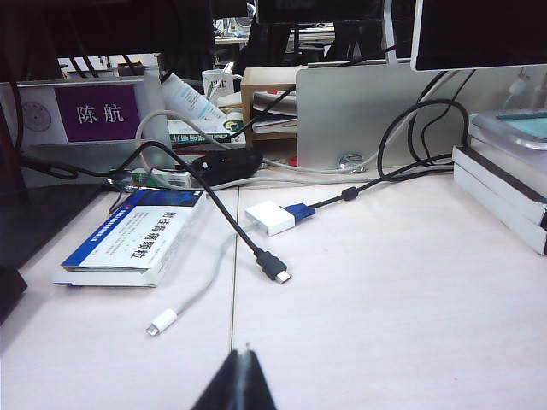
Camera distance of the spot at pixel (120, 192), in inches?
23.2 inches
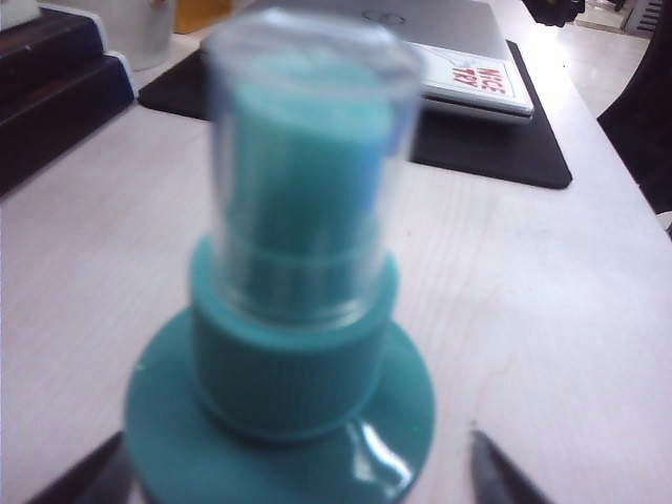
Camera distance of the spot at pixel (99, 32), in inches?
10.4 inches
